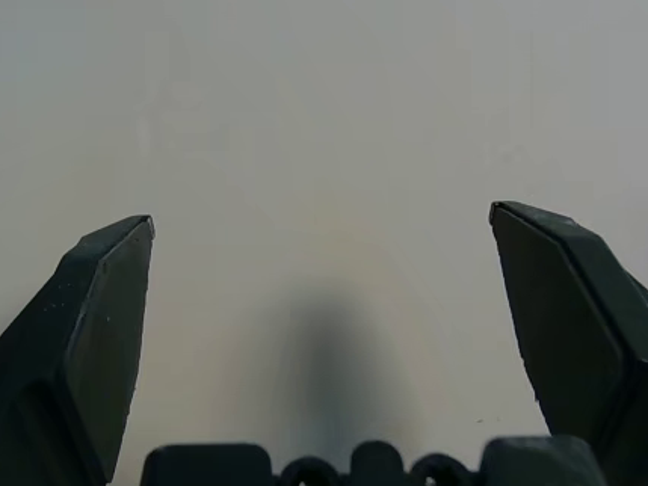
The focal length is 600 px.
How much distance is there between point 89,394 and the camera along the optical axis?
0.084 m

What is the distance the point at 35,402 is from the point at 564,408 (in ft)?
0.259

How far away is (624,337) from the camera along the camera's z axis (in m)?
0.084

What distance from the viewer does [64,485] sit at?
84 millimetres

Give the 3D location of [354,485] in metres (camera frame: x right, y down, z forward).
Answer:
(0.003, 0.024, 0.061)

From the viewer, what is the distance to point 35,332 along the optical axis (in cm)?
8.1

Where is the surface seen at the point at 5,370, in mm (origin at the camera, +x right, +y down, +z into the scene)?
(-42, 17, 76)

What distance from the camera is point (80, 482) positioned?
8.6 centimetres

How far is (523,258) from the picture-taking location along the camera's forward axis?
4.51 inches

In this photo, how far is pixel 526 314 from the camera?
113 mm

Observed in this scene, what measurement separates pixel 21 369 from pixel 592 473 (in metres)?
0.068

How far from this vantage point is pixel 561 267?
0.327 feet

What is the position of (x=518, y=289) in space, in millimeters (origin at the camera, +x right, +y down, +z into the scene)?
(37, 9, 117)

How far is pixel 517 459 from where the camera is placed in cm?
6.4
